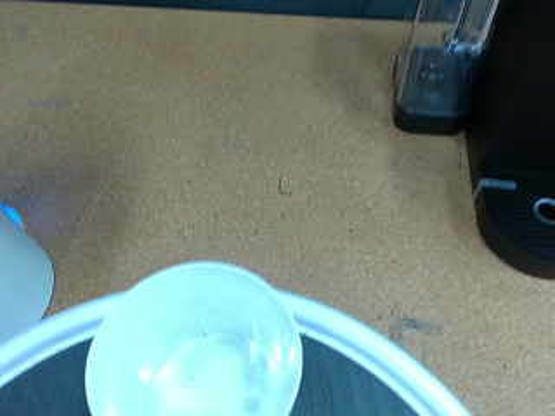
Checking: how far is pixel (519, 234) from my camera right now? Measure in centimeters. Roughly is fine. 48 cm
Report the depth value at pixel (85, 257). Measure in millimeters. 498 mm
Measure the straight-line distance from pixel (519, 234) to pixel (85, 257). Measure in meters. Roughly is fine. 0.40 m
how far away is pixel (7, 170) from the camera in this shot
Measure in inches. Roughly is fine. 22 in
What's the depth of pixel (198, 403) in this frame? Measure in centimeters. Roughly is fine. 23 cm
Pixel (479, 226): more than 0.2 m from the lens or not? yep
